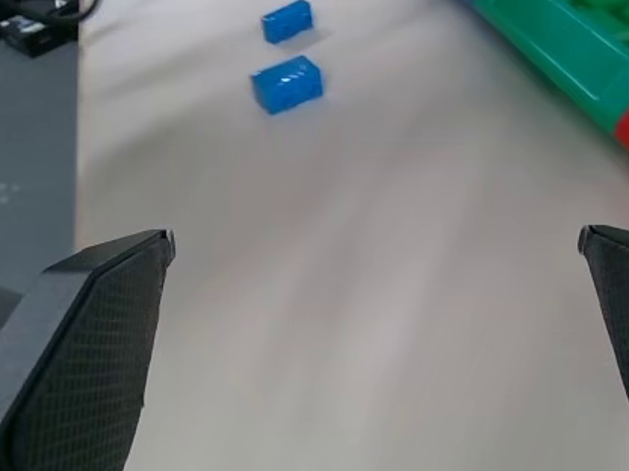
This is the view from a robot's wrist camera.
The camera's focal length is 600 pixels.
**Work out how far the point at [173, 82] is from the camera's viewpoint.**
336 mm

**What's the z-distance of the blue blocks at [289, 83] from the camera?**
291 mm

